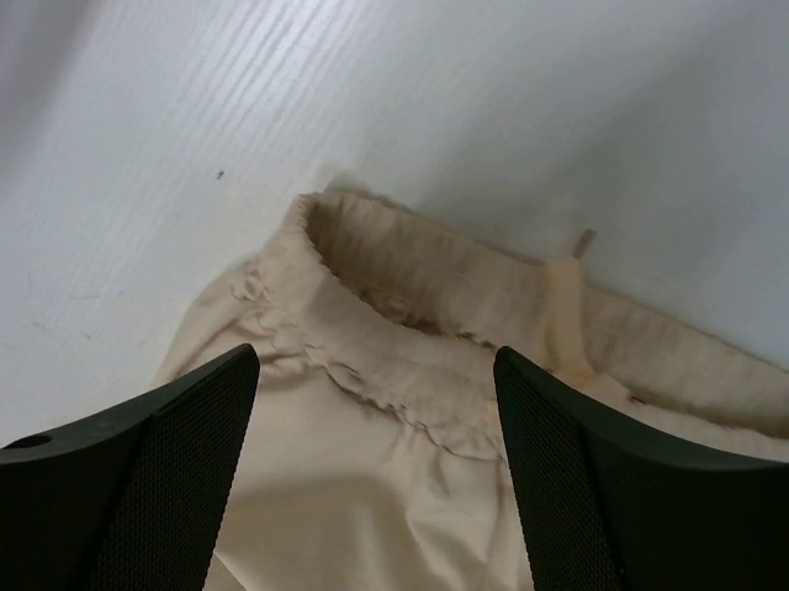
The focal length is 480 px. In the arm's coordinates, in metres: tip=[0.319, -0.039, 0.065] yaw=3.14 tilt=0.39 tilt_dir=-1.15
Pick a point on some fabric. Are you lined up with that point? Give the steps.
Fabric: pixel (376, 314)
Going straight down, the gripper lands at: (402, 275)
Offset right in the image ~ -0.007 m
Offset up in the image ~ -0.007 m
Image right, in the arm's axes = (cos(yaw), sin(yaw)) = (cos(3.14), sin(3.14)) = (-1.000, 0.002)
Image up, in the arm's axes = (-sin(yaw), cos(yaw)) = (-0.002, -1.000)
Move = offset right * image right + offset up * image up = -0.007 * (-1.000, 0.002) + (-0.007) * (-0.002, -1.000) = (0.007, 0.007) m
Goal = tip + move = (0.319, -0.039) + (0.007, 0.007) = (0.326, -0.032) m
Distance to move = sqrt(0.007**2 + 0.007**2) = 0.010 m
Lined up (within 0.02 m)? 0.010 < 0.02, so yes
